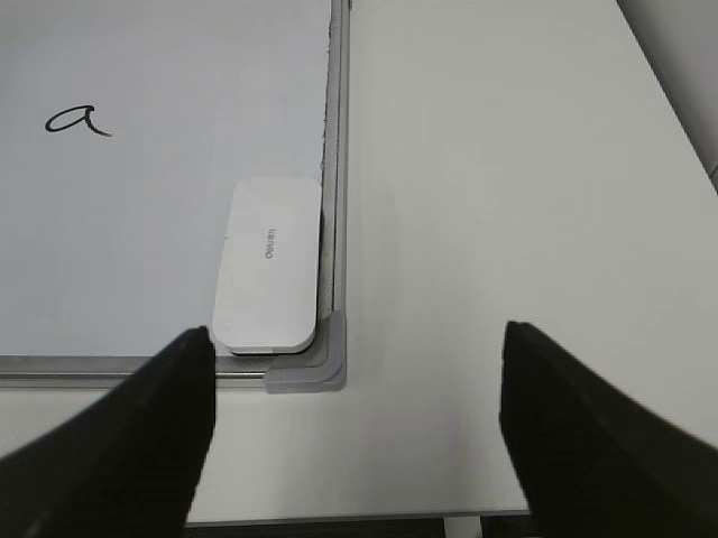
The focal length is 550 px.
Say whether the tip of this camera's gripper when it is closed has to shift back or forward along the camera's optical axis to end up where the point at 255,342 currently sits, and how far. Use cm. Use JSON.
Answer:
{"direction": "forward", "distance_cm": 19.8}

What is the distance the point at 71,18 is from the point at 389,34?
312 millimetres

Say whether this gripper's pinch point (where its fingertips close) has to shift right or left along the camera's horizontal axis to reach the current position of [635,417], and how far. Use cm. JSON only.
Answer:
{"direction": "right", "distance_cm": 4.2}

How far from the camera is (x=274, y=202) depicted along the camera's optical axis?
39.5cm

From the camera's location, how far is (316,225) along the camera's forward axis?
377mm

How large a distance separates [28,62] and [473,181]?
1.360ft

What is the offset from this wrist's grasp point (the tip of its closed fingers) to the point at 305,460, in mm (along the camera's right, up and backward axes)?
(-30, -93, -188)

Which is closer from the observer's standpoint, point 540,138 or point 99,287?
point 99,287

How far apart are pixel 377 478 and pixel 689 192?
31.3cm

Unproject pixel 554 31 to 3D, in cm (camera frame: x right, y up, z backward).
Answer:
(18.6, 20.9, -53.4)

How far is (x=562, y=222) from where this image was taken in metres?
0.402

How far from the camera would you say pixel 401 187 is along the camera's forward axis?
422 mm

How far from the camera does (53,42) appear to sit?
522 millimetres

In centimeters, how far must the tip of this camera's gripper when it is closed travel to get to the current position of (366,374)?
22.2

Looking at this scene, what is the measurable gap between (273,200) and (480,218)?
0.152 meters

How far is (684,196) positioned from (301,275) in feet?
0.961

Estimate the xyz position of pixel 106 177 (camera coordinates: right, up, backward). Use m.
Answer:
(-0.195, 0.054, -0.423)

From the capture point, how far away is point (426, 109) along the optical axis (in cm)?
47.2

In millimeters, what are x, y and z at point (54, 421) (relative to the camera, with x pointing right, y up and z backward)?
(-177, -100, -320)

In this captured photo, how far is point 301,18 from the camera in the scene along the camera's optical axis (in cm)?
54.2

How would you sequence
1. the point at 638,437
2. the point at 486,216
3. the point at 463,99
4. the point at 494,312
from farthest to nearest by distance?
the point at 463,99 > the point at 486,216 > the point at 494,312 > the point at 638,437

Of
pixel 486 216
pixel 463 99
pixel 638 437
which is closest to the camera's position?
pixel 638 437

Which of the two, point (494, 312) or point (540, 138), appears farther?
point (540, 138)

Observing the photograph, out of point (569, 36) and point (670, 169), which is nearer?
point (670, 169)

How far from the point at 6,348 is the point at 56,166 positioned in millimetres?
153

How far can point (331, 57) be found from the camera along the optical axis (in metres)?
0.507

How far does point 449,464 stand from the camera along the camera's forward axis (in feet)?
1.006
